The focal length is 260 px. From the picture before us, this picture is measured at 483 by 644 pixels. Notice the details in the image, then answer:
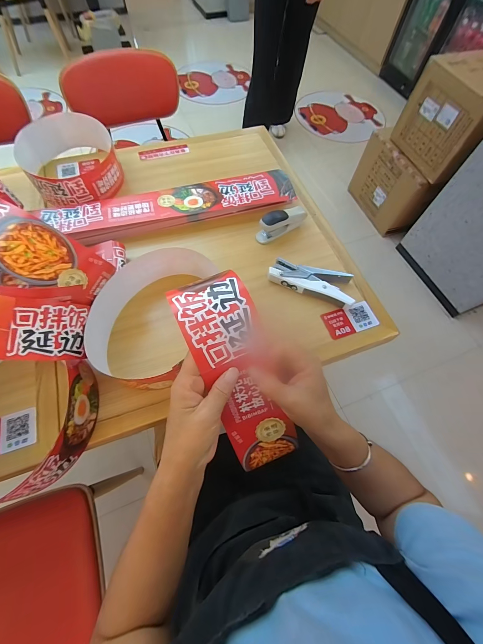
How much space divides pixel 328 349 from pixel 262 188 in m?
0.386

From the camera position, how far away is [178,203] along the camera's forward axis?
0.568 metres

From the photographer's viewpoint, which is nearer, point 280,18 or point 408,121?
point 408,121

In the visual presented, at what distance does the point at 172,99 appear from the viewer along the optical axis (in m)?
0.970

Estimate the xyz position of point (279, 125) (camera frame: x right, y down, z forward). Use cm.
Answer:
(26.4, -136.2, 183.5)

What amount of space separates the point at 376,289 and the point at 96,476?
1821mm

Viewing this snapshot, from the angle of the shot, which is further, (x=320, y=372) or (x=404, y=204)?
(x=404, y=204)

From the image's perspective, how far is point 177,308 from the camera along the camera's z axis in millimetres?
271

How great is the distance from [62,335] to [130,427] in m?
0.173

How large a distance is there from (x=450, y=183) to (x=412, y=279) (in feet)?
1.589

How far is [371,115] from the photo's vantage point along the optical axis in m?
2.051

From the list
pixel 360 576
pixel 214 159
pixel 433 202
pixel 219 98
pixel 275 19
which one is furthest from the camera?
pixel 219 98

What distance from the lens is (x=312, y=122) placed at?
6.684 ft

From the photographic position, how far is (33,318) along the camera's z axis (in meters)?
0.339

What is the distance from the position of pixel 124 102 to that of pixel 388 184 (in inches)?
49.79

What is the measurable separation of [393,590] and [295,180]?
2.416 ft

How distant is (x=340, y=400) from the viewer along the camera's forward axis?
45.94 inches

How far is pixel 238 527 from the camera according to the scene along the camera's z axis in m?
0.429

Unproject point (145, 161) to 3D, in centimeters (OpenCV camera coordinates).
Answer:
(-24.8, -41.3, 67.9)

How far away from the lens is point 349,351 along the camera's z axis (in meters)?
0.493

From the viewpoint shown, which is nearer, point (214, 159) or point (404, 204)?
point (214, 159)

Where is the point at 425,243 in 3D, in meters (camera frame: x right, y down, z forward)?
(0.925, -0.398, 1.331)

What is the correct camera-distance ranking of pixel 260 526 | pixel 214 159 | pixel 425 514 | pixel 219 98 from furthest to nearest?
pixel 219 98 > pixel 214 159 > pixel 260 526 > pixel 425 514
